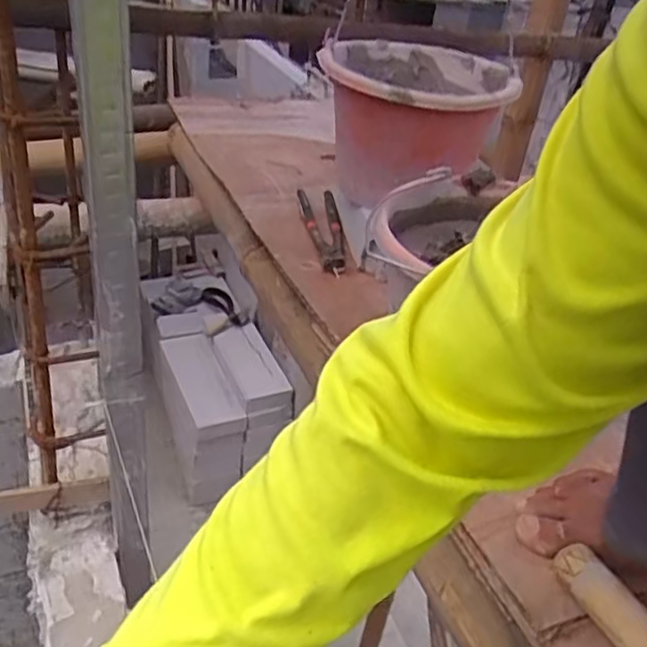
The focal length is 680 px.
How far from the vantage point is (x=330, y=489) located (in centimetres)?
28.4

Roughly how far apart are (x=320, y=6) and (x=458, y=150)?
136.2cm

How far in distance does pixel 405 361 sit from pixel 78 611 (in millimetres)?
533

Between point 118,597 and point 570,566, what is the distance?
43.8 centimetres

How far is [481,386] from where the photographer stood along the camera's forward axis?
0.265 meters

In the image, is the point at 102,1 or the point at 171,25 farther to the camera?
the point at 171,25

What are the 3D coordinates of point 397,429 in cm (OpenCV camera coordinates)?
(3.1, 4.4, 28.2)

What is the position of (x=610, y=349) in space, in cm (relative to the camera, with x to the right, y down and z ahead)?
(10.5, 1.0, 24.7)

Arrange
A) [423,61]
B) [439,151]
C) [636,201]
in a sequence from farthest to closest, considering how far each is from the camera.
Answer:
[423,61], [439,151], [636,201]

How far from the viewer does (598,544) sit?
0.504 meters

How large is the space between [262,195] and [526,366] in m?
0.754

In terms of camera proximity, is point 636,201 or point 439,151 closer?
point 636,201

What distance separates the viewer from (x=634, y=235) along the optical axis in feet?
0.741

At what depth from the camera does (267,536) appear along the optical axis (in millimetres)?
287

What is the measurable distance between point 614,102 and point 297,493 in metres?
0.192

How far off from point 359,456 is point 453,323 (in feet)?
0.222

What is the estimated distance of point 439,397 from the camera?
0.898 feet

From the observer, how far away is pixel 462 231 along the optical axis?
26.98 inches

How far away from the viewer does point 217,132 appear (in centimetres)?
113.3

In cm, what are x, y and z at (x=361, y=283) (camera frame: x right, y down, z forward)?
(4.5, -4.7, 81.1)

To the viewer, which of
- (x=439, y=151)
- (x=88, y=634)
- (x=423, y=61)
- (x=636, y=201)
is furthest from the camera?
(x=423, y=61)

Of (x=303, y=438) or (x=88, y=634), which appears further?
(x=88, y=634)

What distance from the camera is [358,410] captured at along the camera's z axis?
0.289 metres
